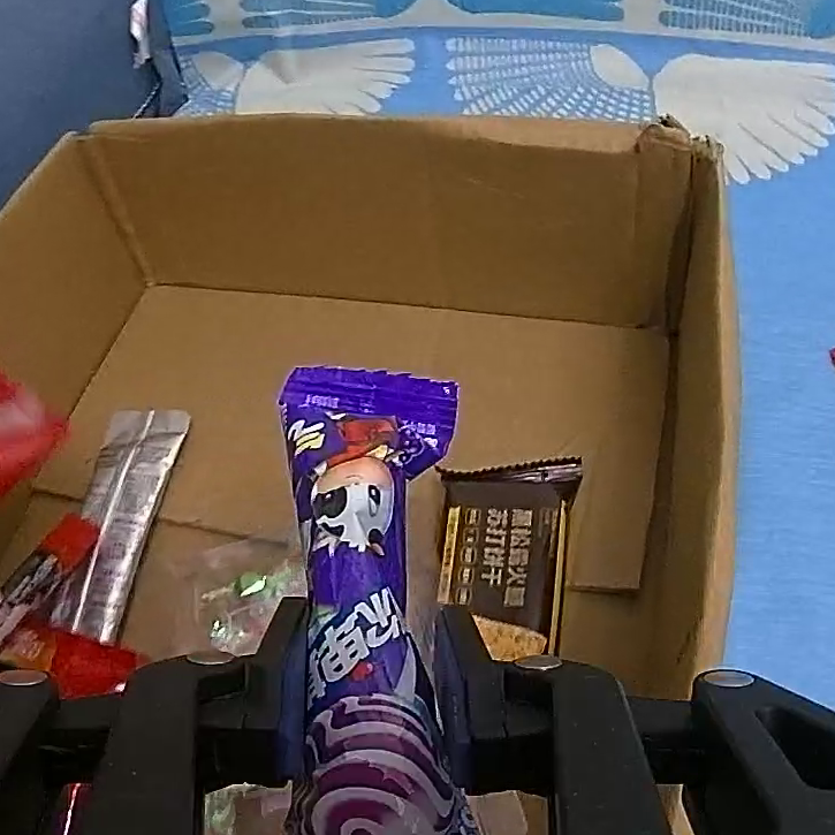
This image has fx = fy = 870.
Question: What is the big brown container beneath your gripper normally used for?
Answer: Packing, storing or shipping things

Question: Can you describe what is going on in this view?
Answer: Your black gripper is holding a purple wrapped snack with a cartoon character on it, above an open cardboard box. Inside the box are a few other packets, including a silver one, a dark brown one and some red ones. The box rests on a blue cloth patterned with white wing-like shapes.

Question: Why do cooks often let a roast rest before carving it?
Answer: Resting lets the juices settle back through the meat so that fewer run out when it is cut.

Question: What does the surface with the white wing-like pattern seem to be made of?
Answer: It seems to be made of blue fabric.

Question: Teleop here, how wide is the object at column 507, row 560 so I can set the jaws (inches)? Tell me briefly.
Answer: Roughly 1.7 in.

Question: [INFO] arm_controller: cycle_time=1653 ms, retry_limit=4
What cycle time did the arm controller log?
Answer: The arm controller logged a cycle time of 1653 ms.

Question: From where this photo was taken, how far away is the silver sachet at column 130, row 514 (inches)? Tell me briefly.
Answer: Somewhere near 13.4 in.

